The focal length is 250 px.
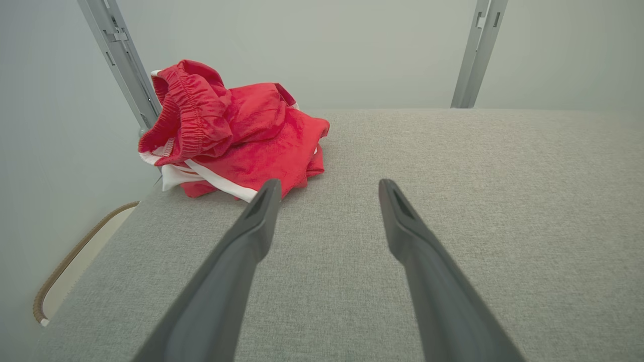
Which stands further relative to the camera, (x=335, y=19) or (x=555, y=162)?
(x=335, y=19)

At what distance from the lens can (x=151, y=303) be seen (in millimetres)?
214

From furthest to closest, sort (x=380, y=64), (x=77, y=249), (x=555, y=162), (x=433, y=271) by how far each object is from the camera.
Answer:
(x=380, y=64), (x=77, y=249), (x=555, y=162), (x=433, y=271)

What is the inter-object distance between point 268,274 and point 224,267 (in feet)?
0.565

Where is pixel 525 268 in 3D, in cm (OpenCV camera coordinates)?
(18.0, 8.4, 21.0)

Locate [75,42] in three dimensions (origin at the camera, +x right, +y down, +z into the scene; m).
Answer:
(-0.563, -0.298, 0.528)

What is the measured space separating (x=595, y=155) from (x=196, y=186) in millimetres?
532

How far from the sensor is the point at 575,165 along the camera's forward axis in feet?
0.992

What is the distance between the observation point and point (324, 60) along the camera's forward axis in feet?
2.341

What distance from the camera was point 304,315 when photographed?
7.79 inches

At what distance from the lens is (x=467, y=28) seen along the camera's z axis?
636 millimetres

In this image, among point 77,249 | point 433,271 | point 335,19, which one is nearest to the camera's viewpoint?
point 433,271

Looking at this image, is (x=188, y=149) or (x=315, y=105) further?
(x=315, y=105)

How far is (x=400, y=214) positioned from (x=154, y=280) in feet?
0.830

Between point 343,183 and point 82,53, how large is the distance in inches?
27.58

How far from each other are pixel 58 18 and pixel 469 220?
849 mm

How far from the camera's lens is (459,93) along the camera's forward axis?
743mm

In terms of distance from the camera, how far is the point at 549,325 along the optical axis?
179mm

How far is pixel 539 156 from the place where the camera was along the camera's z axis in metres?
0.321

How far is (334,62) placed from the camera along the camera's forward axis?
715 millimetres

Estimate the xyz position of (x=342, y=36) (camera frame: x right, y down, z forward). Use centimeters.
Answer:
(5.7, -37.7, 67.3)

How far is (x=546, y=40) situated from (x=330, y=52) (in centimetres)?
58.5
